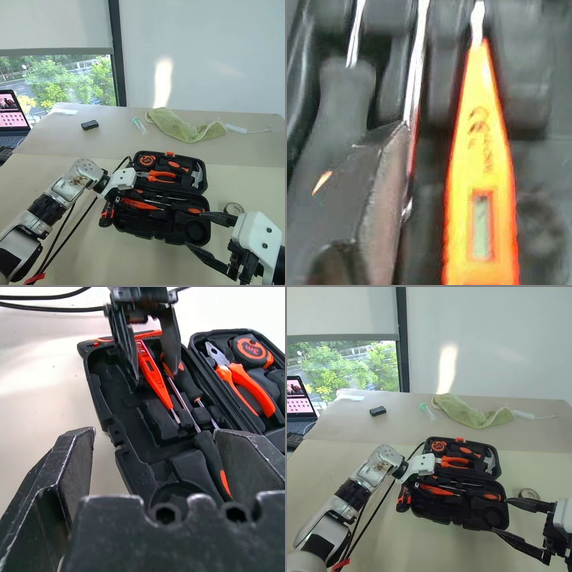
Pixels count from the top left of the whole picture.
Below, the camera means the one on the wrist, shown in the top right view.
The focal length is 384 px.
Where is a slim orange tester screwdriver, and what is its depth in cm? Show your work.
Pixel: (482, 172)
Opposite edges: (448, 166), (512, 166)
Apparent size = 512 - 448 = 64 px
Actual size ~ 1.8 cm
Depth = focal length * actual size / apparent size = 384 * 1.8 / 64 = 10.8 cm
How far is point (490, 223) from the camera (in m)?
0.097
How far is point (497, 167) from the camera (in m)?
0.105
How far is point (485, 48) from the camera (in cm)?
13.1
